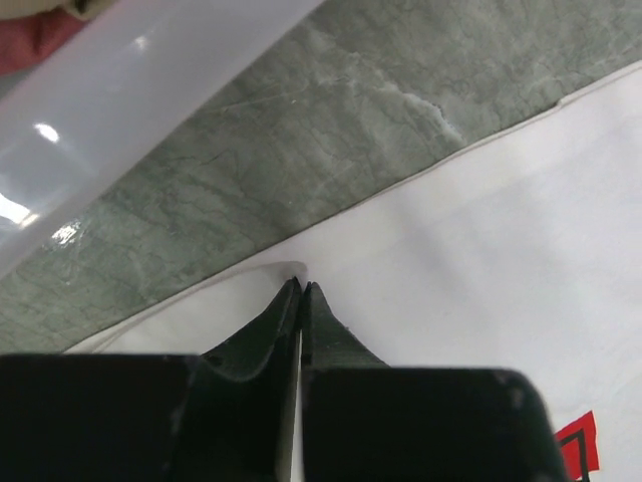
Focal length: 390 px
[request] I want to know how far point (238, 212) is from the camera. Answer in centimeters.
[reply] 16 cm
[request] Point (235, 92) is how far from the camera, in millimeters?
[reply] 146 mm
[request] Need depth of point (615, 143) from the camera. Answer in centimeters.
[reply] 21 cm
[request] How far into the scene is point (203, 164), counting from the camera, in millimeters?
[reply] 150 mm
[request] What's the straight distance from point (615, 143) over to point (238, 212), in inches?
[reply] 8 in
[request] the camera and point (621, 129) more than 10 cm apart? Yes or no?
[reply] yes
